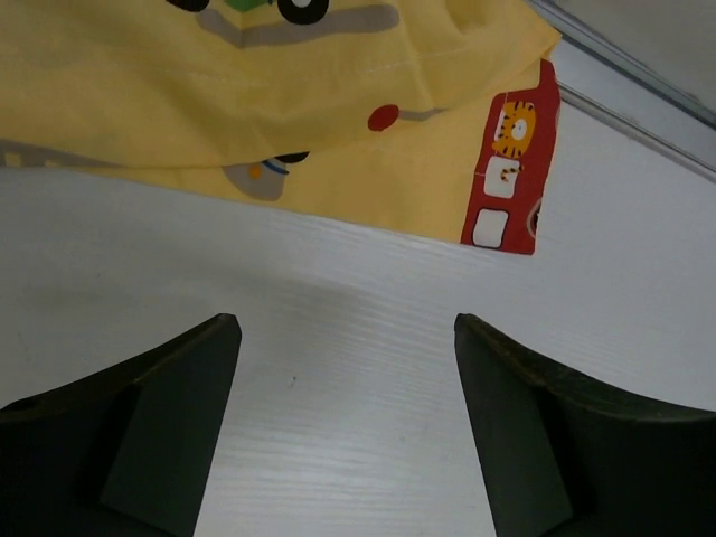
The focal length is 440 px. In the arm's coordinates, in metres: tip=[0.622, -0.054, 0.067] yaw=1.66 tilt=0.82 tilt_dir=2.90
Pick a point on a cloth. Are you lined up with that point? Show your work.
Cloth: pixel (398, 114)
Spot straight below the gripper: (317, 303)
Offset right in the image: about 0.030 m
Offset up in the image: about 0.076 m
Image right, in the arm's axes = (cos(yaw), sin(yaw)) = (cos(1.66), sin(1.66)) = (-0.089, 0.996)
Image up, in the arm's axes = (-sin(yaw), cos(yaw)) = (-0.996, -0.089)
Move = offset right * image right + offset up * image up = 0.030 * (-0.089, 0.996) + 0.076 * (-0.996, -0.089) = (-0.078, 0.023) m
Target = tip + move = (0.622, -0.054) + (-0.078, 0.023) = (0.544, -0.031) m
Distance to move = sqrt((-0.078)^2 + 0.023^2) = 0.081 m
Lined up (within 0.02 m)? 0.081 >= 0.02, so no
